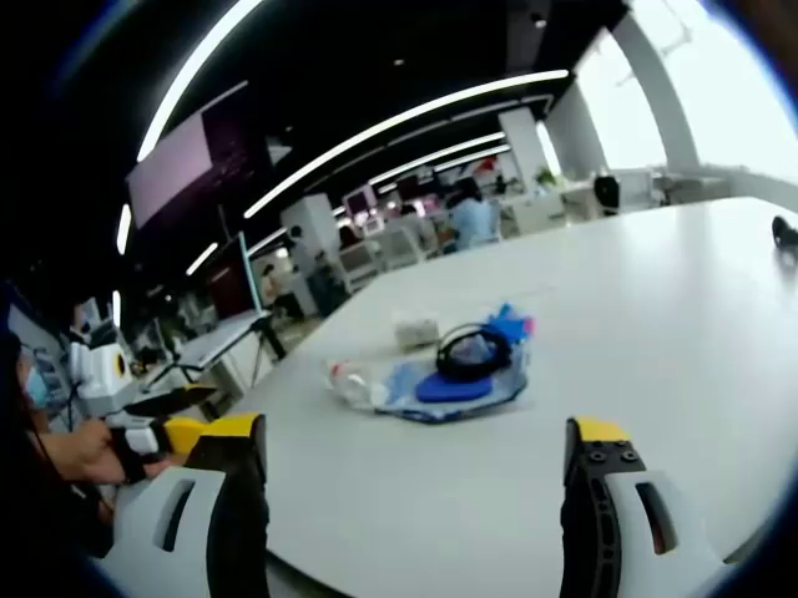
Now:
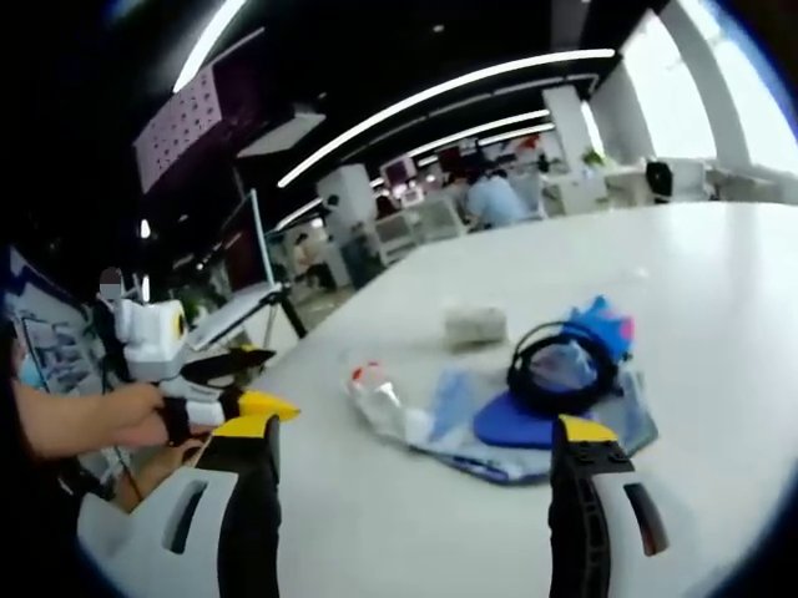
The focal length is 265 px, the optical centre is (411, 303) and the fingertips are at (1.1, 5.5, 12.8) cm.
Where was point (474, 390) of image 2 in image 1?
[415, 372]
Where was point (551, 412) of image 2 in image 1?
[464, 380]
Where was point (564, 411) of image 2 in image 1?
[476, 380]
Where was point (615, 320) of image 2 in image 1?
[520, 320]
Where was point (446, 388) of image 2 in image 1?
[397, 373]
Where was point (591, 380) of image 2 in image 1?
[489, 358]
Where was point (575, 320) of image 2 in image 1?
[488, 323]
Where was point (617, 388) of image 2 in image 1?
[510, 362]
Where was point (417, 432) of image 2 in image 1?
[378, 398]
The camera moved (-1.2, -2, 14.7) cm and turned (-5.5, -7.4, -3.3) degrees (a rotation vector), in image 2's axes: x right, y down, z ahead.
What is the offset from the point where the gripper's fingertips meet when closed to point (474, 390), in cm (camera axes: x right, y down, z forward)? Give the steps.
Match in image 1: (415, 372)
Lens distortion: small
With the camera's turn undone = (415, 372) rotated by (5.5, 7.4, 3.3) degrees = (446, 347)
Shift in y = 347 - 390 = -43 px
Pixels from centre = 347 - 303 = 44 px
Depth = (focal length * move down - pixels from centre * move ahead) / shift = (265 * (-2) - 44 * 14.7) / (-43) = (-530 - 646.8) / (-43) = -1176.8 / (-43) = 27.4 cm
Right of the camera ~ 6.9 cm
Down from the camera ~ 9.6 cm
Offset = (right, down, depth) - fingertips = (6.9, 9.6, 27.4) - (1.1, 5.5, 12.8) = (5.8, 4.1, 14.6) cm
Between the fingers? no
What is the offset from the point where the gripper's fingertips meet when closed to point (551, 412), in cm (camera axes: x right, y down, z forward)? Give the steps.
Match in image 1: (464, 380)
Lens distortion: too large to triangulate
Estimated depth ~ 19.4 cm
Right of the camera ~ 12.3 cm
Down from the camera ~ 9.6 cm
Offset = (right, down, depth) - fingertips = (12.3, 9.6, 19.4) - (1.1, 5.5, 12.8) = (11.2, 4.1, 6.6) cm
Between the fingers? no
